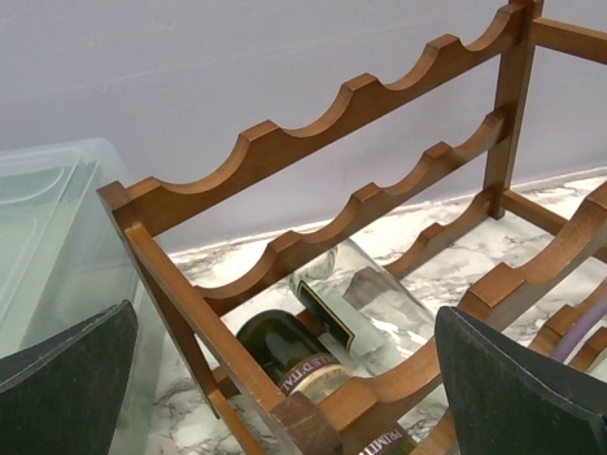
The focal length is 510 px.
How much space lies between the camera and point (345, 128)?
1.366ft

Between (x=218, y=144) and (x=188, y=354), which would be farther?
(x=218, y=144)

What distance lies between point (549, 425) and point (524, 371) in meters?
0.015

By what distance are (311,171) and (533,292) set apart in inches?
16.20

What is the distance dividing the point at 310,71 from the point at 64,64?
0.252 m

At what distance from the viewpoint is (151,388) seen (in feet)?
1.591

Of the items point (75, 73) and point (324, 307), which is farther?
point (75, 73)

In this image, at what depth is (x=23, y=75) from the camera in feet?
1.694

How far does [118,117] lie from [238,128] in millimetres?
130

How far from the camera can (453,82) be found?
0.589 metres

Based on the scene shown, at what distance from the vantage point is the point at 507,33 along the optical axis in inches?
19.06

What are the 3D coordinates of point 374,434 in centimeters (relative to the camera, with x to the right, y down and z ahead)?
(3.0, 8.7, 20.9)

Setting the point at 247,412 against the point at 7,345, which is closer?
the point at 7,345

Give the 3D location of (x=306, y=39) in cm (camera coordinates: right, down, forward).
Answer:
(0.4, -19.5, 53.9)

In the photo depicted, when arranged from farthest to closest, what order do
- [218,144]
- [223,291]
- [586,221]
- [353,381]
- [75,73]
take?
1. [218,144]
2. [75,73]
3. [223,291]
4. [586,221]
5. [353,381]

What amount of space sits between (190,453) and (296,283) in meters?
0.188

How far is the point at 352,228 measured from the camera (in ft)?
1.600

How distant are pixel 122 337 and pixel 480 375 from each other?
0.093 meters

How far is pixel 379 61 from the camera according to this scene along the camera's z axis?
56.6 cm

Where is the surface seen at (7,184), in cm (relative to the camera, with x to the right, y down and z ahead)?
(-27.0, -3.9, 46.4)

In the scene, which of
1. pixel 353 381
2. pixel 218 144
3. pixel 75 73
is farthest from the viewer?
pixel 218 144

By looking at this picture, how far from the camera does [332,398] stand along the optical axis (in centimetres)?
20.1

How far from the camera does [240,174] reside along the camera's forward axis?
14.71 inches
